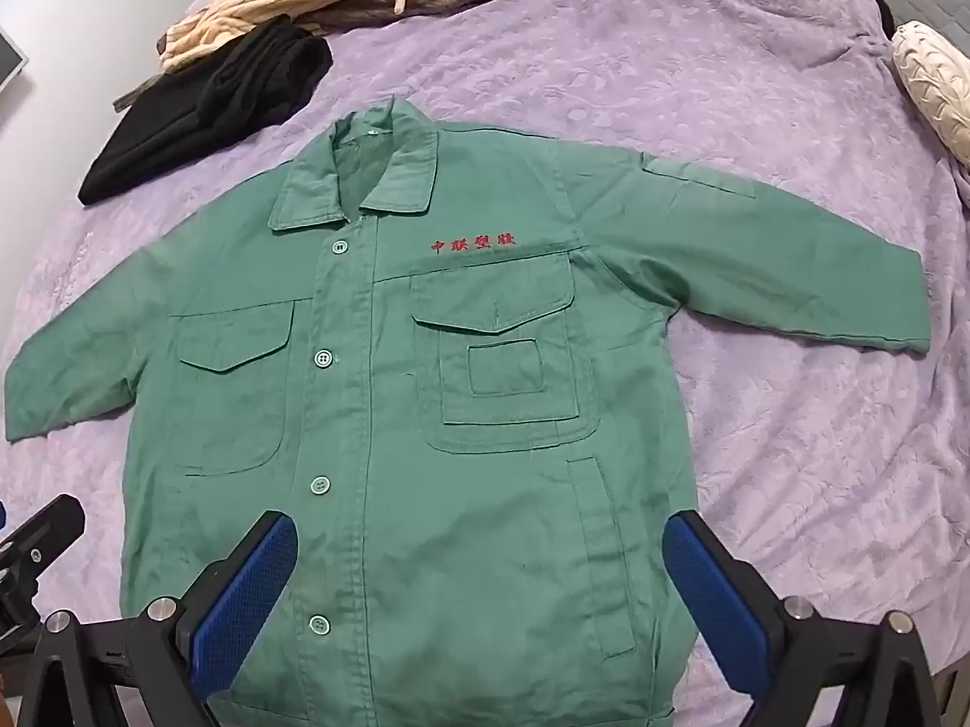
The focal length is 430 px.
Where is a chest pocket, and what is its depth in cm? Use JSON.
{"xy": [503, 364], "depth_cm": 34.3}
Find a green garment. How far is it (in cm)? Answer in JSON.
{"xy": [404, 341], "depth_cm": 35.6}
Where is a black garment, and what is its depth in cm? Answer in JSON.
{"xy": [251, 84], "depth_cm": 41.8}
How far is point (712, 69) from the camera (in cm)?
42.5
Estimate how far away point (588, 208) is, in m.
0.36
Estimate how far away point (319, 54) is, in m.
0.49
